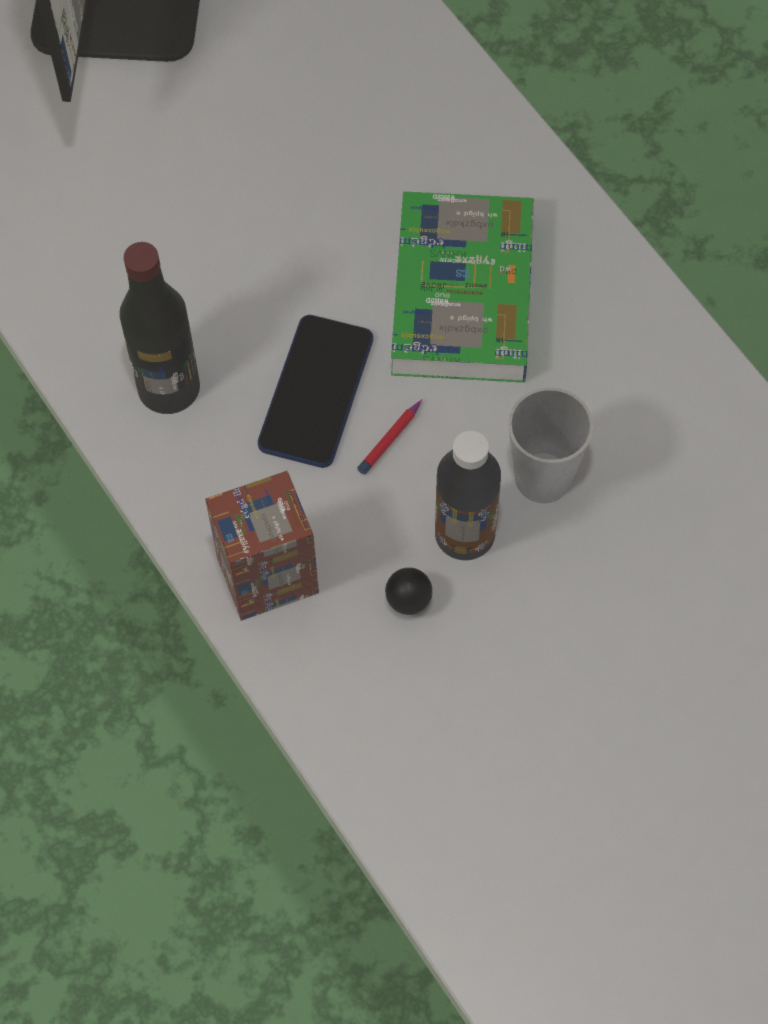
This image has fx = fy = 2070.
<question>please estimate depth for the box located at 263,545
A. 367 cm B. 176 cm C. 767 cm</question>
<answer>B</answer>
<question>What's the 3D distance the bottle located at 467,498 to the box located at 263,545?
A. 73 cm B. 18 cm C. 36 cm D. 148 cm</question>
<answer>B</answer>
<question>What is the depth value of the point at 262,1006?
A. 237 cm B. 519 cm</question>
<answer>A</answer>
